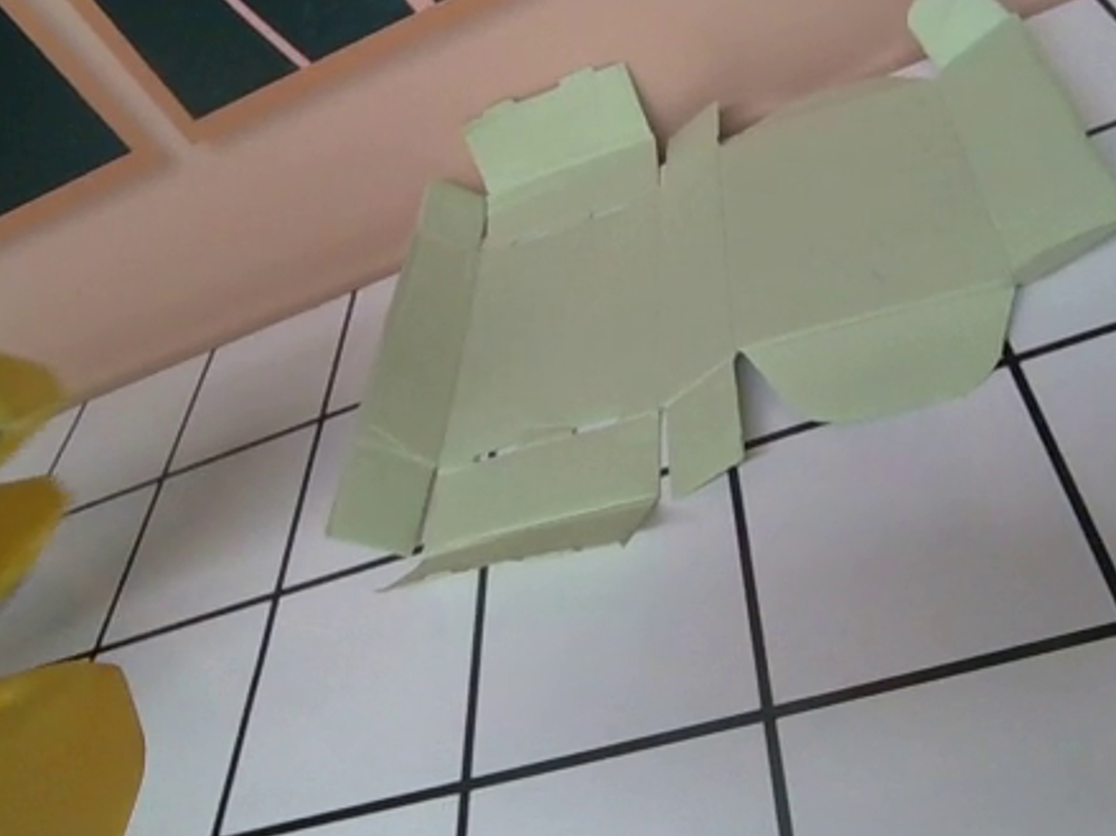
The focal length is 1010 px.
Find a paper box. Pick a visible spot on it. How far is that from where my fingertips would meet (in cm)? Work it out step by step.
Where the fingertips would meet: at (626, 711), depth ≈ 9.3 cm
Paper box: at (850, 242), depth ≈ 40.7 cm
Ahead = object depth - fingertip depth = 40.7 - 9.3 = 31.4 cm
Right of the fingertips ≈ 9.8 cm
Down from the fingertips ≈ -7.4 cm
Total distance = √(ahead² + right² + down²) = √(31.4² + 9.8² + (-7.4)²) = 33.7 cm
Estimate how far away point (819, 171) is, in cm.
44.8
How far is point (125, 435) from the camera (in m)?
0.563
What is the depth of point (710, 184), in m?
0.479
